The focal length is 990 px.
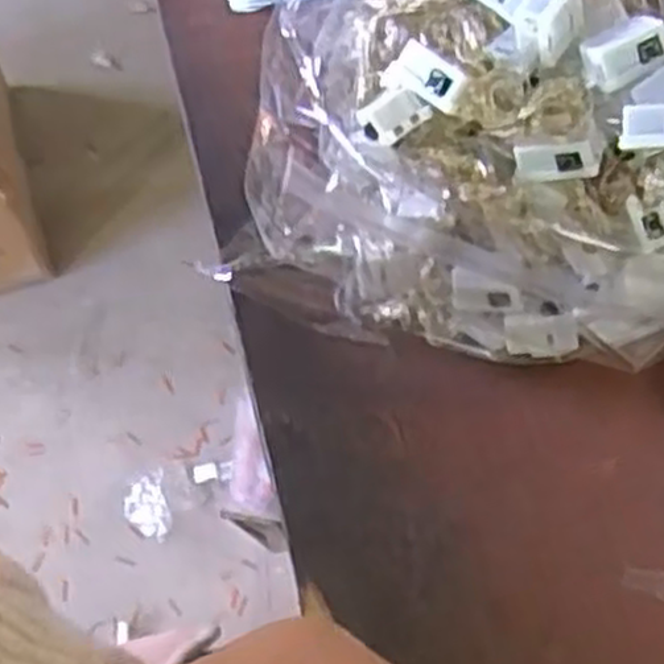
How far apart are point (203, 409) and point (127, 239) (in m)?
0.304

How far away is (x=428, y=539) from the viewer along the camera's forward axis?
1.198ft

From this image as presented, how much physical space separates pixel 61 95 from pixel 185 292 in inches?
17.37

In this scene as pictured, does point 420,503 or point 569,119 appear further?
point 420,503

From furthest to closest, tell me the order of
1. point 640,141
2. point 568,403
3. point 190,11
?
point 190,11 → point 568,403 → point 640,141

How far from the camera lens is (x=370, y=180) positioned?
0.322m

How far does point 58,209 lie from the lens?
4.676 feet

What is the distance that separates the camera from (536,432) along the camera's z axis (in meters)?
0.379

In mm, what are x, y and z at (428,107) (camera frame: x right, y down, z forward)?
(31, -71, 309)

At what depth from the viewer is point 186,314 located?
125.0 cm

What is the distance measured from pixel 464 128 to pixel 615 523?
0.158 metres

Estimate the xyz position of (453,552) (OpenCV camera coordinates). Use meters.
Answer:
(0.045, 0.081, 0.362)

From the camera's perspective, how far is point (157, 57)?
153.9cm

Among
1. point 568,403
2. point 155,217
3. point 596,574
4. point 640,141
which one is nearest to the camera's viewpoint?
point 640,141

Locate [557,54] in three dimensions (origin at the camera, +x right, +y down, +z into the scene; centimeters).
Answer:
(7.2, -8.8, 30.8)

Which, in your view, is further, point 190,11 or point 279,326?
point 190,11

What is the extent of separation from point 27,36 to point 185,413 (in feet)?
2.478

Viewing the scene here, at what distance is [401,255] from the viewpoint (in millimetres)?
392

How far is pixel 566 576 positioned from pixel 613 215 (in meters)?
0.131

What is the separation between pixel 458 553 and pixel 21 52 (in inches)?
57.70

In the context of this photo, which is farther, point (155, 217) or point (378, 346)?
point (155, 217)

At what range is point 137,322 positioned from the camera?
1263mm

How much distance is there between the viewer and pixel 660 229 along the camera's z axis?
0.321m
